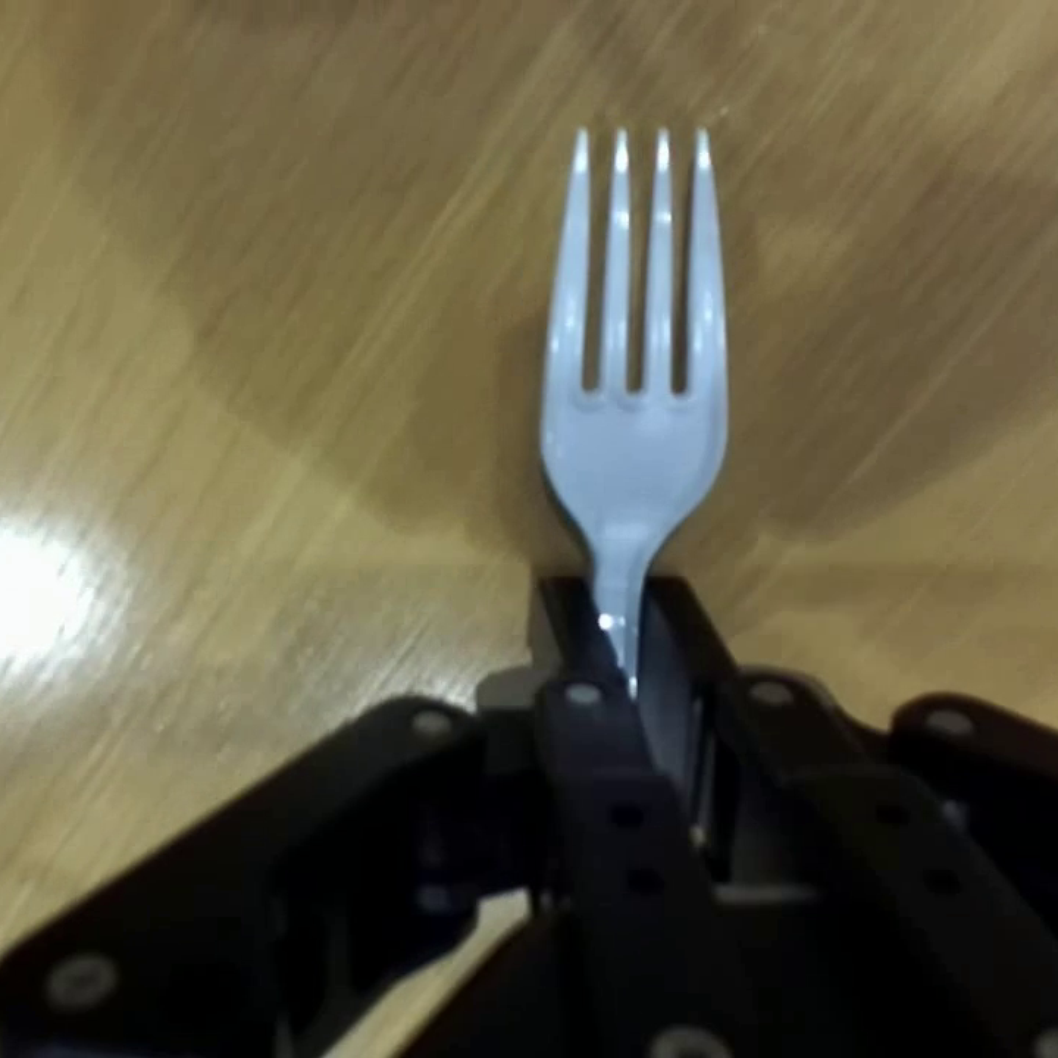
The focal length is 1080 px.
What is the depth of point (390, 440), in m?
0.172
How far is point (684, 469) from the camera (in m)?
0.163
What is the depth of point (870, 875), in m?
0.090
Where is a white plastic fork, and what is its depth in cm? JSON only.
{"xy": [635, 448], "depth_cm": 16.3}
